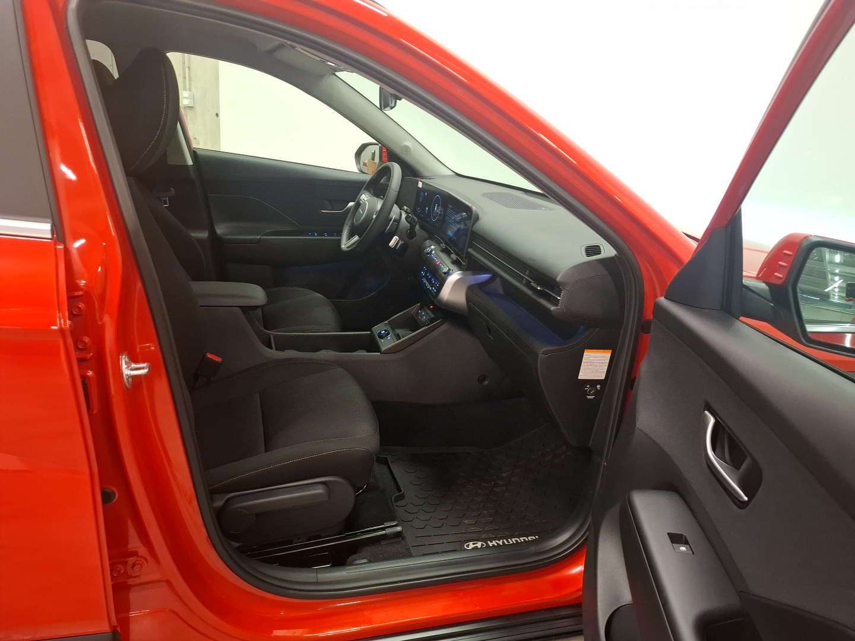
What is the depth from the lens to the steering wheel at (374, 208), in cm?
206.0
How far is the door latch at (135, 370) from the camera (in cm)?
84.3
